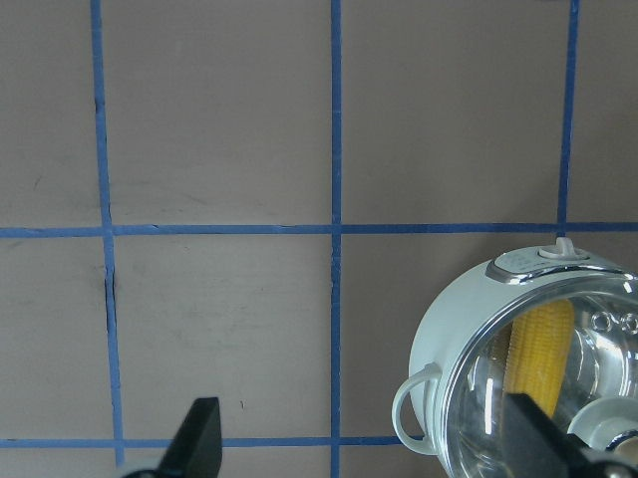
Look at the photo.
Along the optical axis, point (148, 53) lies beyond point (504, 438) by 32 centimeters.
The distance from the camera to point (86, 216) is 48 centimeters.
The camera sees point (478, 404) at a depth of 46 centimeters.
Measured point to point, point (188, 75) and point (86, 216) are 18 centimeters apart.
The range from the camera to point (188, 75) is 47 centimeters.
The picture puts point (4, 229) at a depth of 48 centimeters.
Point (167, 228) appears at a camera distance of 48 centimeters.
